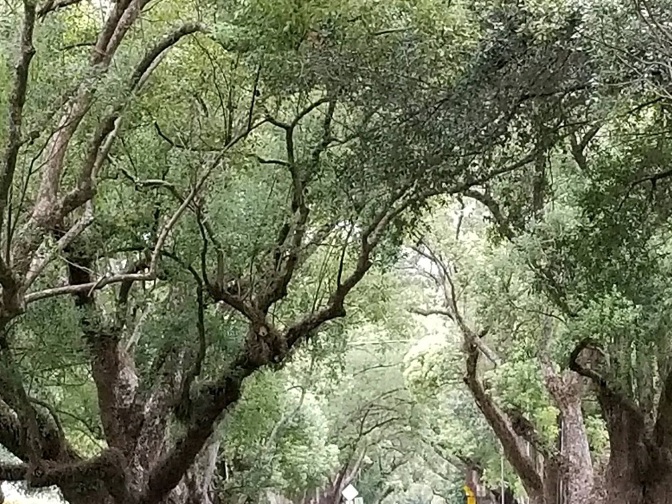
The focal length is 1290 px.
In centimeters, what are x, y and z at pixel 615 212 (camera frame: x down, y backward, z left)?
(-54, -1745, -382)

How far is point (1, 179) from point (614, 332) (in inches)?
348

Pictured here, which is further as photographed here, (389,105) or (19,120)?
(389,105)

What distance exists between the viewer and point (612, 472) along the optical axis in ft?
77.0

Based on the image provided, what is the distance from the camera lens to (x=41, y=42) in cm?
1400

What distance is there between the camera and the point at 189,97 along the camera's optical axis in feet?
58.4

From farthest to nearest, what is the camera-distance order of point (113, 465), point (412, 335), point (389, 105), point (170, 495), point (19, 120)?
point (412, 335)
point (170, 495)
point (113, 465)
point (389, 105)
point (19, 120)

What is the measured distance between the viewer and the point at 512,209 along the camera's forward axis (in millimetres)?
21076

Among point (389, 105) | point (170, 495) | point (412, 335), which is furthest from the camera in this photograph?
point (412, 335)

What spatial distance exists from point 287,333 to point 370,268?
4791 millimetres

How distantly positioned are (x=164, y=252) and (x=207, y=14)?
4.37 m

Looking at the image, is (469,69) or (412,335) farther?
(412,335)

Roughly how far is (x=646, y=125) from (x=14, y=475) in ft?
44.3

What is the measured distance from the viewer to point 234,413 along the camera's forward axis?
91.5 feet

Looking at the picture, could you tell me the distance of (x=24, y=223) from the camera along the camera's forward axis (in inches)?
650

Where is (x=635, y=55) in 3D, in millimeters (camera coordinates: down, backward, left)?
(-2102, -13603, -3205)

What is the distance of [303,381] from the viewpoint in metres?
40.2

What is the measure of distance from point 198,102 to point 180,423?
720 centimetres

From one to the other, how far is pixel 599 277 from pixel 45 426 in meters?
10.7

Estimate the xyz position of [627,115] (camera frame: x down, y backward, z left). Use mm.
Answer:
(-1812, -16943, -3878)

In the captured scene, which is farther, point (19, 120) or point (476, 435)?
point (476, 435)

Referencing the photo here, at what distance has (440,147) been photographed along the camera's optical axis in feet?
52.3

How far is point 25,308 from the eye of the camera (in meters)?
16.9
